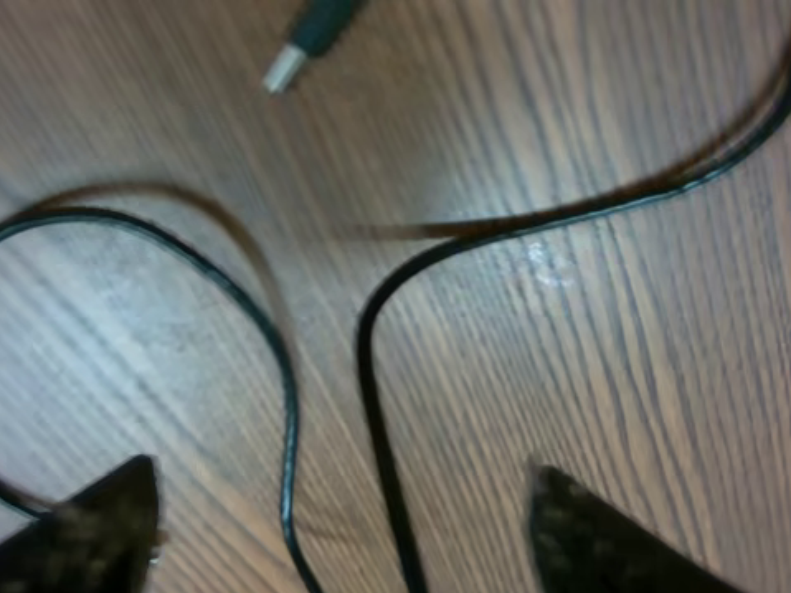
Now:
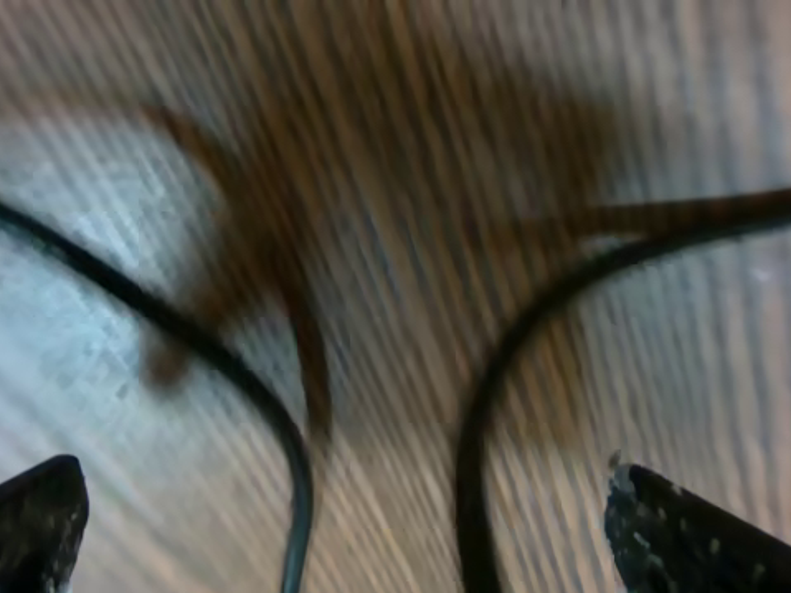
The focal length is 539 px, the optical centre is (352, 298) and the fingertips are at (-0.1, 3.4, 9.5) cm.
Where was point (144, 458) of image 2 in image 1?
[192, 392]
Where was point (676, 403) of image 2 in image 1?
[506, 335]
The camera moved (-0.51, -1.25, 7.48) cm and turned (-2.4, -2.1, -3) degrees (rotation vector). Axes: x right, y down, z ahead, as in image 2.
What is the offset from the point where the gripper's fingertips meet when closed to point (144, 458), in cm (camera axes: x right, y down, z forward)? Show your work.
Match in image 1: (192, 392)
Lens distortion: small
Without the rotation = (192, 392) rotated by (2.4, 2.1, 3) degrees = (210, 360)
Disparity in y = 360 - 458 = -98 px
Pixels from centre = 360 - 298 = 62 px
Depth = (focal length · move down - pixels from centre · move ahead) / disparity = (539 · (-1.25) - 62 · 7.48) / (-98) = (-673.75 - 463.76) / (-98) = -1137.51 / (-98) = 11.6 cm
Right of the camera = (x - centre x) · depth / focal length = (144 - 352) · 11.6 / 539 = -4.5 cm
Down from the camera = (y - centre y) · depth / focal length = (458 - 298) · 11.6 / 539 = 3.4 cm
Offset = (right, down, depth) - fingertips = (-4.5, 3.4, 11.6) - (-0.1, 3.4, 9.5) = (-4.4, 0.0, 2.1) cm
Would closing now pinch that exact spot? no
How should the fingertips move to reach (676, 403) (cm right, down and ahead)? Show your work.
Match in image 1: (506, 335)
Lens distortion: small
Without the rotation = (506, 335) rotated by (2.4, 2.1, 3) degrees = (526, 321)
Disparity in x = 526 - 676 = -150 px
Pixels from centre = 526 - 352 = 174 px
Depth = (focal length · move right - pixels from centre · move ahead) / disparity = (539 · (-0.51) - 174 · 7.48) / (-150) = (-274.89 - 1301.52) / (-150) = -1576.41 / (-150) = 10.5 cm
Right of the camera = (x - centre x) · depth / focal length = (676 - 352) · 10.5 / 539 = 6.3 cm
Down from the camera = (y - centre y) · depth / focal length = (403 - 298) · 10.5 / 539 = 2.0 cm
Offset = (right, down, depth) - fingertips = (6.3, 2.0, 10.5) - (-0.1, 3.4, 9.5) = (6.4, -1.4, 1.0) cm
Would closing now pinch that exact spot? no
